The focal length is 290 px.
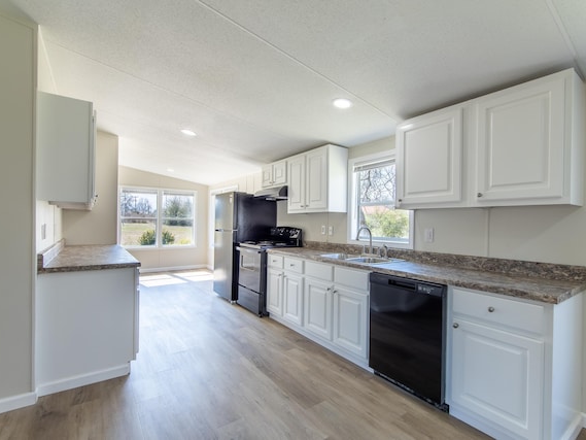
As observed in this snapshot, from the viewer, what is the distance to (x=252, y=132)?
136 inches

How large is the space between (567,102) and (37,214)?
348cm

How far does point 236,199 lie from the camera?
435 cm

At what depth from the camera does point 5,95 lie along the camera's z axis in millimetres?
1881

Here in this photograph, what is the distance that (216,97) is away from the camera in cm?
268

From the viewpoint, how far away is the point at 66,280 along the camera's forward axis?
217 cm

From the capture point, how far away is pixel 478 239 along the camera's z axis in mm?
2211

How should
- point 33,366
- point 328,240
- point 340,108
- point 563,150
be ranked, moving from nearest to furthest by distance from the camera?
point 563,150
point 33,366
point 340,108
point 328,240

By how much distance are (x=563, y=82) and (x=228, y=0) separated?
1.93 metres

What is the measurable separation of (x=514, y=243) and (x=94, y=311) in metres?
3.17

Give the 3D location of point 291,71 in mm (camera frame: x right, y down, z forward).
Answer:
(-3, -1084, 2104)

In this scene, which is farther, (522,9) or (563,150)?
(563,150)

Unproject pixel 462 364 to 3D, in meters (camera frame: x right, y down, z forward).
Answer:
(1.06, 0.89, 1.74)

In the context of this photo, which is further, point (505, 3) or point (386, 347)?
point (386, 347)

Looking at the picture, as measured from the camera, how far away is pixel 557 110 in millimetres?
1593

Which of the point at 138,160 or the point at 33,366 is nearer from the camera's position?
the point at 33,366

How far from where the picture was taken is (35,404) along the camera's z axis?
198 cm

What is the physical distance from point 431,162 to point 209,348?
103 inches

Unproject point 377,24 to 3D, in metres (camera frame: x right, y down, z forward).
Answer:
(0.46, -1.05, 1.53)

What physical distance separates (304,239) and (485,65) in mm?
2904

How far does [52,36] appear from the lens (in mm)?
2084

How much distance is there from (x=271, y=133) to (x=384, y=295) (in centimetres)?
224

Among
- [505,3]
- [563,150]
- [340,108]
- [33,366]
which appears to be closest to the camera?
[505,3]
